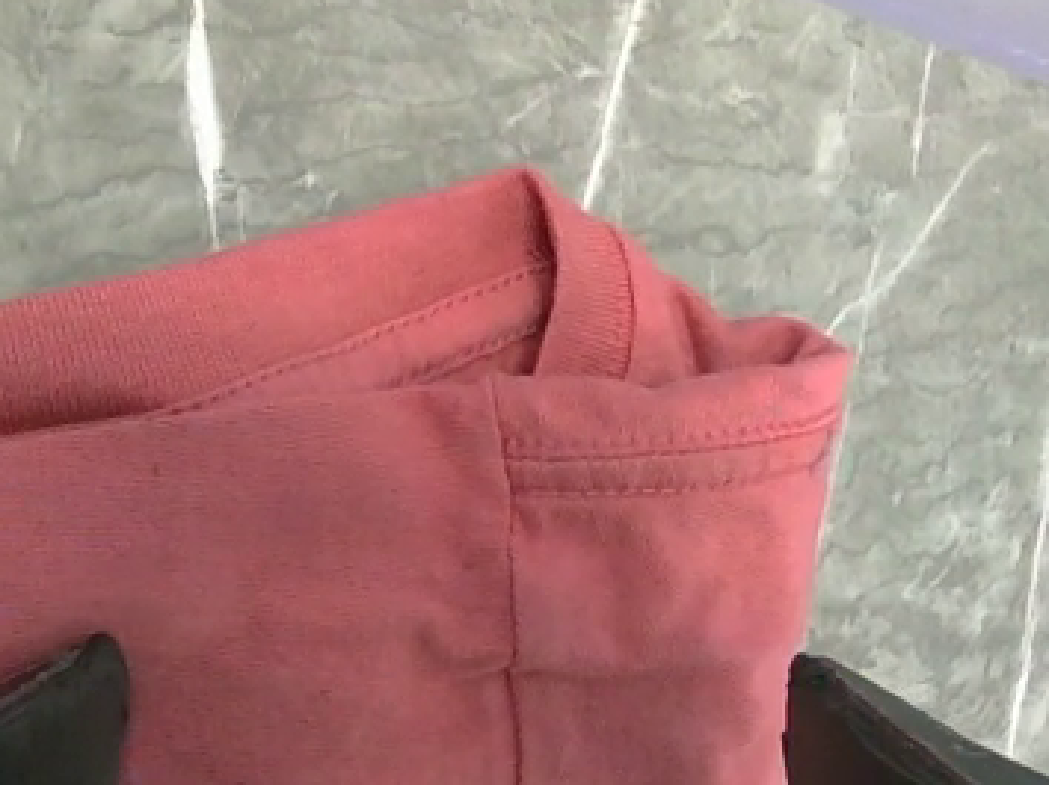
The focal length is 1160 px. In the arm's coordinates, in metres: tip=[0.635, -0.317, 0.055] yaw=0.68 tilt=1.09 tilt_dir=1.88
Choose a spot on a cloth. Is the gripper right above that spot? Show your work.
Cloth: pixel (428, 502)
Spot straight below the gripper: (378, 671)
Gap right in the picture ≈ 0.005 m
Gap up in the picture ≈ 0.024 m
Picture right, in the arm's axes = (cos(yaw), sin(yaw)) = (cos(0.68), sin(0.68)) = (0.778, 0.629)
Picture up, in the arm's axes = (-sin(yaw), cos(yaw)) = (-0.629, 0.778)
Move = gap right * picture right + gap up * picture up = 0.005 * (0.778, 0.629) + 0.024 * (-0.629, 0.778) = (-0.011, 0.022) m
New position = tip + move = (0.635, -0.317) + (-0.011, 0.022) = (0.624, -0.295) m
Length of the move = sqrt((-0.011)^2 + 0.022^2) = 0.025 m
Lined up (within 0.02 m)? 0.025 >= 0.02, so no
